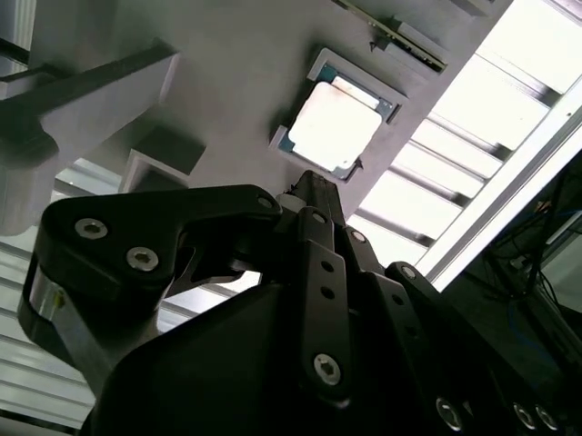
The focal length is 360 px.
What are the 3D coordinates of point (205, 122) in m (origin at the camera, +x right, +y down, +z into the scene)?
(-0.052, -0.058, 0.221)

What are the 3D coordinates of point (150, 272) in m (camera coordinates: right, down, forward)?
(-0.027, 0.011, 0.070)

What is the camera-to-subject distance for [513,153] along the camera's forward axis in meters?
0.23

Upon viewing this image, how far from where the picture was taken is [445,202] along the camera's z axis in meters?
0.25

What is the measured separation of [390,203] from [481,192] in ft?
0.20

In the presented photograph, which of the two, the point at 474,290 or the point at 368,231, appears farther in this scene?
the point at 474,290

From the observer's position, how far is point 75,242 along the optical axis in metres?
0.07

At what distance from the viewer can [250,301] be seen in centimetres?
8.0

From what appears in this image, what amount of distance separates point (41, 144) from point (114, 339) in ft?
0.19

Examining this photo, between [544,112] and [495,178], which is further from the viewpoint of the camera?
[495,178]

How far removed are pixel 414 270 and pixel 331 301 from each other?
53 mm

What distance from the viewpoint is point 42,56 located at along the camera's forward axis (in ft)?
0.67

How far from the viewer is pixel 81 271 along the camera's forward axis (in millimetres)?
67

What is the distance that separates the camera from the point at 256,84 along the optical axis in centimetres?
20.9

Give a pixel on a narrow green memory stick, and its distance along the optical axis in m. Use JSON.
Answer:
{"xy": [391, 37], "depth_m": 0.177}

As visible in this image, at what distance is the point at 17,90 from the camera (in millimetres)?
184

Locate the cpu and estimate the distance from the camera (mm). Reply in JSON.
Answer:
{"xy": [335, 128], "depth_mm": 204}

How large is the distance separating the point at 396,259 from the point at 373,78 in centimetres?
14.3

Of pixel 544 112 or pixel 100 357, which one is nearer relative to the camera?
pixel 100 357
